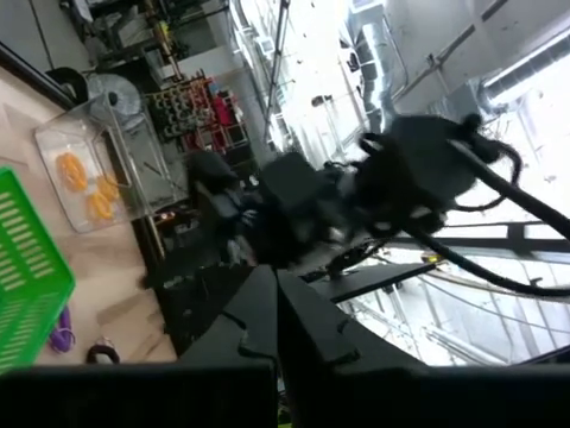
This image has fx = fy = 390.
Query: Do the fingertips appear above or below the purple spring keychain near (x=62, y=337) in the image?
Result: Above.
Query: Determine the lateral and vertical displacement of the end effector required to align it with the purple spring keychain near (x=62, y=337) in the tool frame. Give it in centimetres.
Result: 19.9 cm to the left, then 19.6 cm down.
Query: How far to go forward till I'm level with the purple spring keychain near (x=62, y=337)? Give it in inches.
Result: 9.2 in.
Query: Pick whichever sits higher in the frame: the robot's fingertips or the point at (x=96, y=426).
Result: The robot's fingertips.
